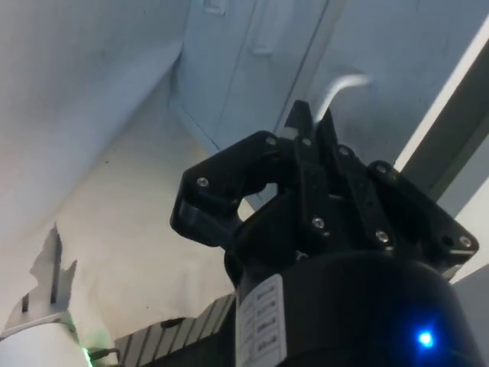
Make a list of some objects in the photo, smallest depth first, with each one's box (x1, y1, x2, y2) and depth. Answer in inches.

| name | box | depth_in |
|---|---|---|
| gray metal cabinet | [212, 0, 328, 148] | 15.3 |
| gray metal cabinet | [175, 0, 254, 137] | 18.1 |

